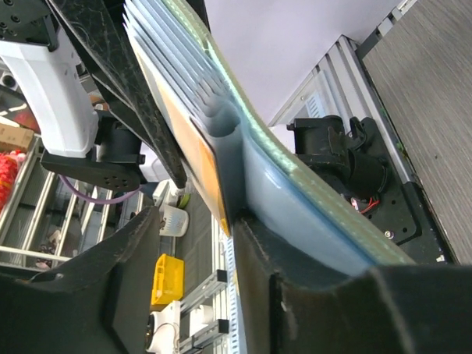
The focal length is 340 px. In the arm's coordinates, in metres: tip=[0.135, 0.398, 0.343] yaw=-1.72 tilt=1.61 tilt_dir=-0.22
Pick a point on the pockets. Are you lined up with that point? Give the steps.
Pockets: pixel (179, 50)
Going straight down, the gripper lands: right of the image
Gap right in the image ≈ 0.060 m, ignoring height (the point only appears left of the landing spot because of the viewpoint)
Gap up in the image ≈ 0.012 m
Image right, in the arm's axes = (cos(yaw), sin(yaw)) = (cos(-1.72), sin(-1.72)) = (-0.149, -0.989)
Image up, in the arm's axes = (-sin(yaw), cos(yaw)) = (0.989, -0.149)
Move = gap right × image right + gap up × image up = 0.060 × (-0.149, -0.989) + 0.012 × (0.989, -0.149) = (0.003, -0.061) m
Goal = tip + move = (0.135, 0.398) + (0.003, -0.061) = (0.138, 0.337) m
Length of the move = √(0.003² + (-0.061)²) = 0.061 m
Lined up (within 0.02 m)? 0.061 ≥ 0.02, so no
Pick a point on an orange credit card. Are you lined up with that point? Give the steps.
Orange credit card: pixel (194, 147)
Going straight down, the gripper lands: right of the image
Gap right in the image ≈ 0.035 m, ignoring height (the point only appears left of the landing spot because of the viewpoint)
Gap up in the image ≈ -0.001 m
Image right, in the arm's axes = (cos(yaw), sin(yaw)) = (cos(-1.72), sin(-1.72)) = (-0.149, -0.989)
Image up, in the arm's axes = (-sin(yaw), cos(yaw)) = (0.989, -0.149)
Move = gap right × image right + gap up × image up = 0.035 × (-0.149, -0.989) + (-0.001) × (0.989, -0.149) = (-0.006, -0.034) m
Goal = tip + move = (0.135, 0.398) + (-0.006, -0.034) = (0.129, 0.364) m
Length of the move = √((-0.006)² + (-0.034)²) = 0.035 m
Lined up (within 0.02 m)? 0.035 ≥ 0.02, so no
